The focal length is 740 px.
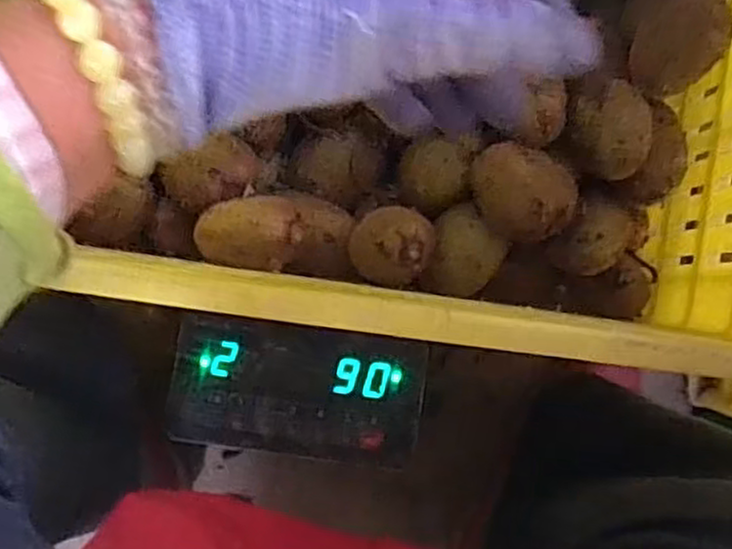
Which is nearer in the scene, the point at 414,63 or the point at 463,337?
the point at 414,63

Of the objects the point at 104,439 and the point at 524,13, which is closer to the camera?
the point at 524,13

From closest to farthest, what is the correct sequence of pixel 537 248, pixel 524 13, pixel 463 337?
pixel 524 13
pixel 463 337
pixel 537 248

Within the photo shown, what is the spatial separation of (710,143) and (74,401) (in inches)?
17.40

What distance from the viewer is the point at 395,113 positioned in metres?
0.294

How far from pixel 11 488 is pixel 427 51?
0.868 feet

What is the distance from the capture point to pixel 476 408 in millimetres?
668

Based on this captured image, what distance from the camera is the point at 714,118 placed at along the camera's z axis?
43.9 cm

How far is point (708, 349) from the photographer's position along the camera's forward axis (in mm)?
290

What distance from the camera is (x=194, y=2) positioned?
18.2 centimetres

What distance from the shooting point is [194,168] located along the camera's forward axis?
17.89 inches

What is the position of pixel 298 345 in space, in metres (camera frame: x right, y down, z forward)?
(-0.053, 0.056, 0.579)

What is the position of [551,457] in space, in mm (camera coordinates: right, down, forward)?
(120, 118, 474)

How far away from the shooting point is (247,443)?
57.7 cm

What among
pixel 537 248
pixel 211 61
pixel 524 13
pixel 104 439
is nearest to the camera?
pixel 211 61

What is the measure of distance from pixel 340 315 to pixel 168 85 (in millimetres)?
136

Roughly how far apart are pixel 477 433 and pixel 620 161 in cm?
31.4

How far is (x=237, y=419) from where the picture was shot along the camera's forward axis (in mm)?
576

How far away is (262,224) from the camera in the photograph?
41.8 cm

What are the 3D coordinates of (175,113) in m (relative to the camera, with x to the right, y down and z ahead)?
(-0.050, -0.042, 0.194)

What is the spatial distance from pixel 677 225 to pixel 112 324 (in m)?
0.389

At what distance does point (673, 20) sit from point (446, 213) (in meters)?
0.175

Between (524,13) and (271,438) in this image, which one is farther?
(271,438)
